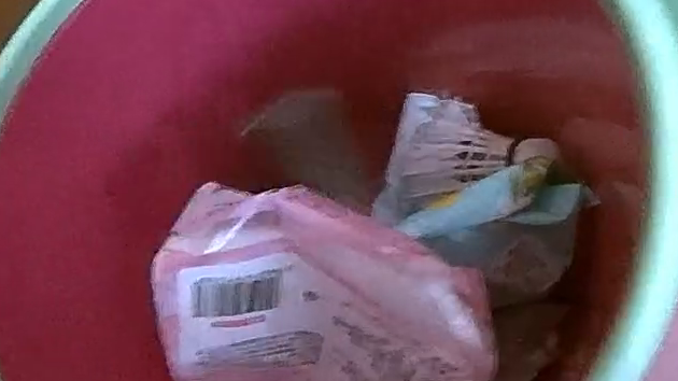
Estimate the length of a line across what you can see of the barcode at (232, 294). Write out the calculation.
True span ≈ 3.3 cm
Opposite edges: (192, 299), (280, 290)
Span in pixels = √((280 − 192)² + (299 − 290)²) = 88 px
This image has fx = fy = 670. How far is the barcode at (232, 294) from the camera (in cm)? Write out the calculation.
Distance = focal length × true span / span in pixels = 670 × 3.3 / 88 = 25.1 cm
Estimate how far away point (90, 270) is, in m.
0.277
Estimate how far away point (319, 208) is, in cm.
22.9
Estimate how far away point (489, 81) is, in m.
0.300
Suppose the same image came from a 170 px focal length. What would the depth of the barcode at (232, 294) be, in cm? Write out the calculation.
Distance = focal length × true span / span in pixels = 170 × 3.3 / 88 = 6.4 cm
